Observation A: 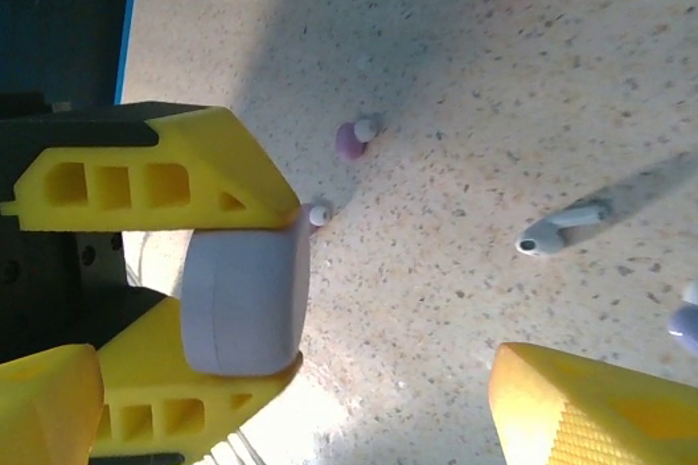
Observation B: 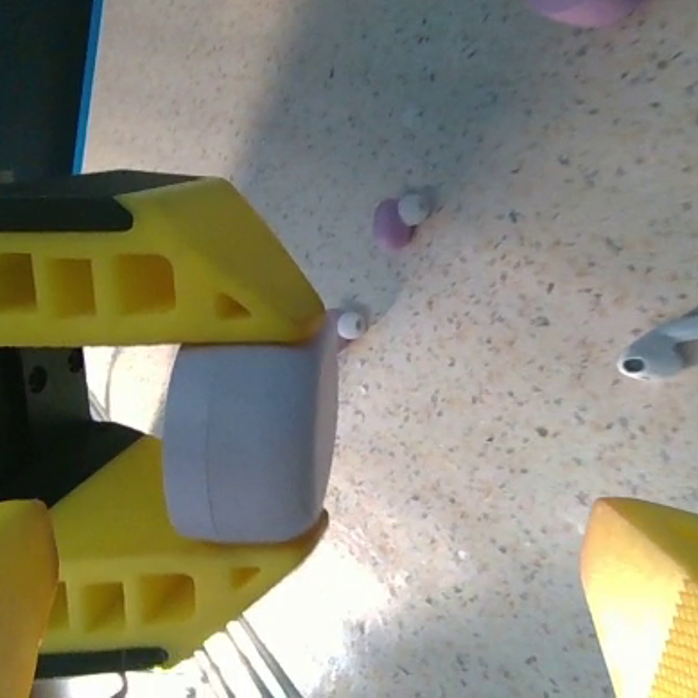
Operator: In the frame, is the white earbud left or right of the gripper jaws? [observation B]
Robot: right
